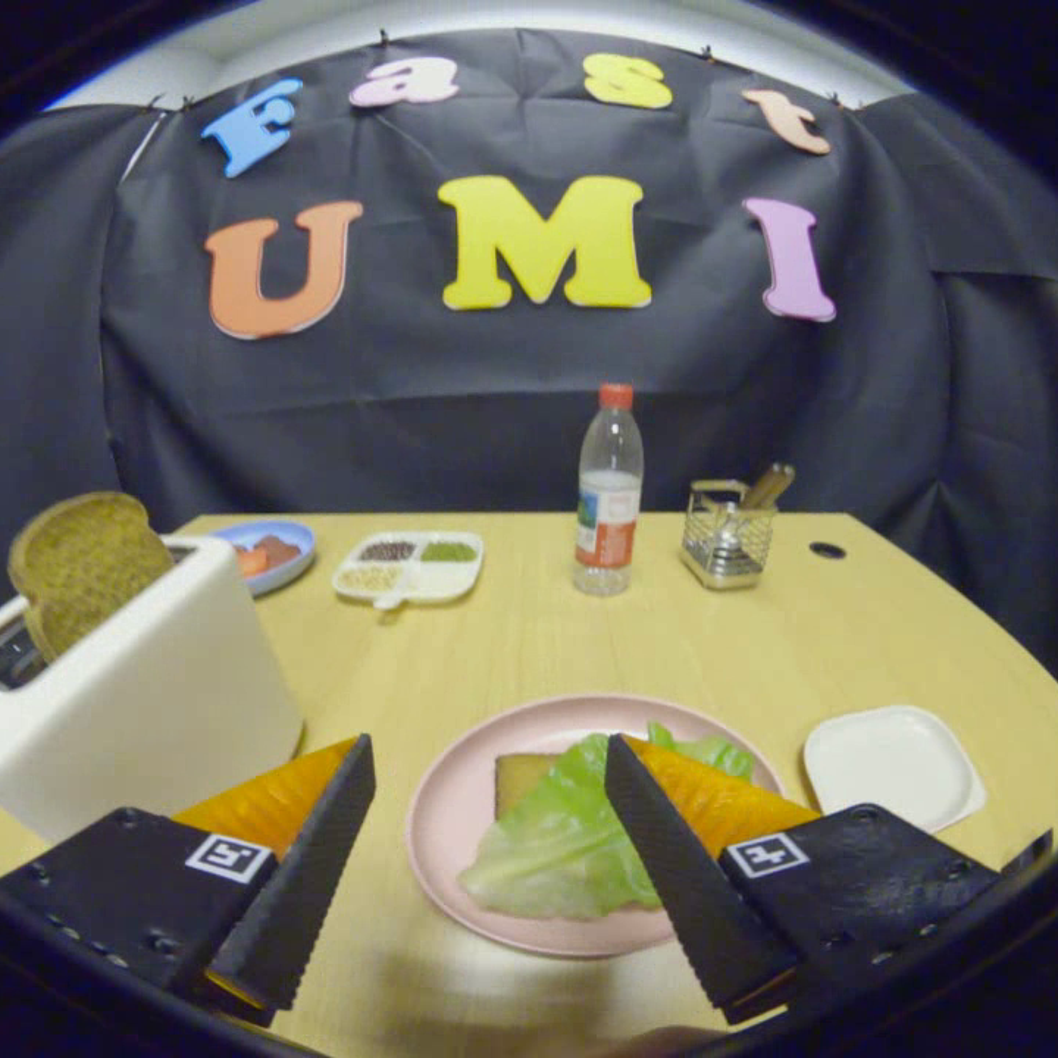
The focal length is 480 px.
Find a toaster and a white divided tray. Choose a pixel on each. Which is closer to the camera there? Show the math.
Toaster: at (155, 717), depth: about 14.3 cm
White divided tray: at (396, 578), depth: about 49.3 cm
Comparison: 14.3 < 49.3
Closer to the camera: toaster
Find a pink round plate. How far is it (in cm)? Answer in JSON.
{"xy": [540, 729], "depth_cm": 28.8}
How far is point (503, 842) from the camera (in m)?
0.195
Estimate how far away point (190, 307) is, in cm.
63.7
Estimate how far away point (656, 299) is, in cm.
69.3
